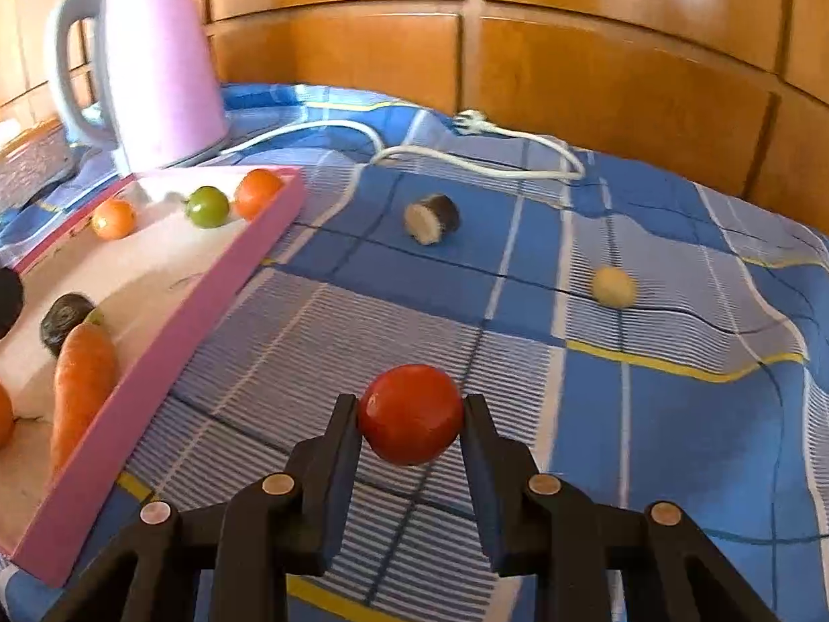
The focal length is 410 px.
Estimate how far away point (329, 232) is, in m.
0.280
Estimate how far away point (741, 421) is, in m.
0.151
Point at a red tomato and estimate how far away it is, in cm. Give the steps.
Position in the image: (412, 406)
Opposite edges: (370, 446), (452, 381)
Apparent size = √((452 - 370)² + (446 - 381)²) = 105 px
Real size ≈ 2.9 cm
Depth = focal length · real size / apparent size = 410 · 2.9 / 105 = 11.3 cm
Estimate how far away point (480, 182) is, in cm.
32.7
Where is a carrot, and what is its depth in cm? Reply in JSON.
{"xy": [84, 379], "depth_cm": 13.7}
